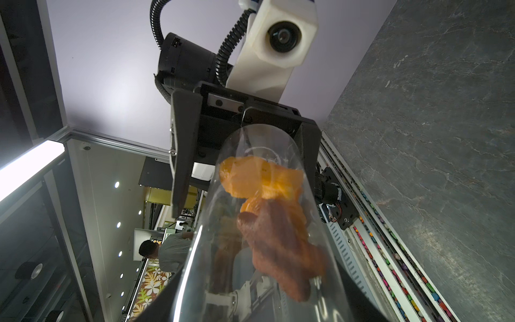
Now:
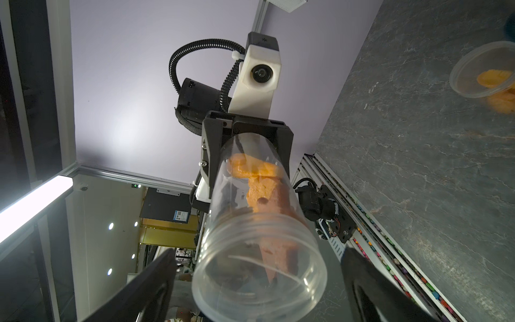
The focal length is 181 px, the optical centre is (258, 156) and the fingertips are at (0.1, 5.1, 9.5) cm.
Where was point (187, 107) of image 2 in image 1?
[171, 75]
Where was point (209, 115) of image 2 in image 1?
[199, 89]
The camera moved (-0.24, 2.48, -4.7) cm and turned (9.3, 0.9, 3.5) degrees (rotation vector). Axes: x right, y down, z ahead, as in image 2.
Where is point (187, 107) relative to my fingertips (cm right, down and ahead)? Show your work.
In image 1: (171, 75)
Lens distortion: small
Without the rotation = (171, 75) rotated by (-9.3, -0.9, -3.5) degrees = (169, 113)
Parallax in x = 169 − 187 = -18 px
Pixels from centre = 169 − 258 = -89 px
Depth = (focal length × move right − pixels from centre × move ahead) / parallax = (181 × (-0.24) − (-89) × (-4.7)) / (-18) = (-43.44 − 418.3) / (-18) = -461.74 / (-18) = 25.7 cm
Right of the camera ≈ -10.1 cm
Down from the camera ≈ -6.5 cm
Offset = (right, down, depth) − fingertips = (-10.1, -6.5, 25.7) − (0.1, 5.1, 9.5) = (-10.2, -11.6, 16.2) cm
Between the fingers? no
